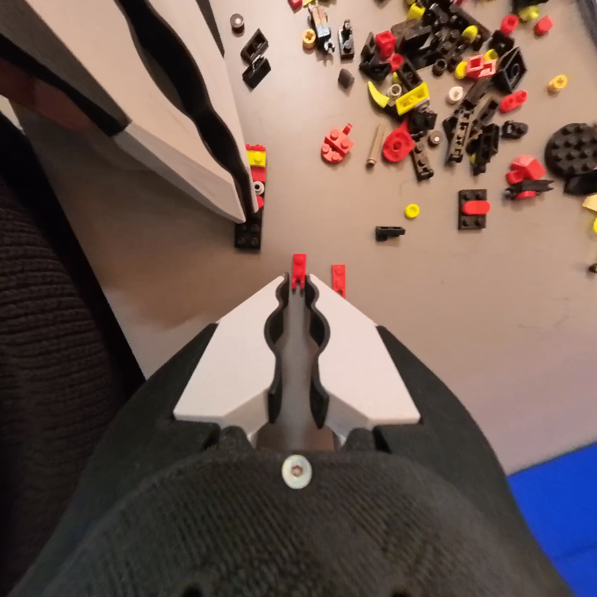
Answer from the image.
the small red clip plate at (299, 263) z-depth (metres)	0.158
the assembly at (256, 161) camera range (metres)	0.146
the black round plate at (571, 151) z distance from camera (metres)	0.152
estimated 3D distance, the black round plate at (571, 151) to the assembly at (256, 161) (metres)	0.191
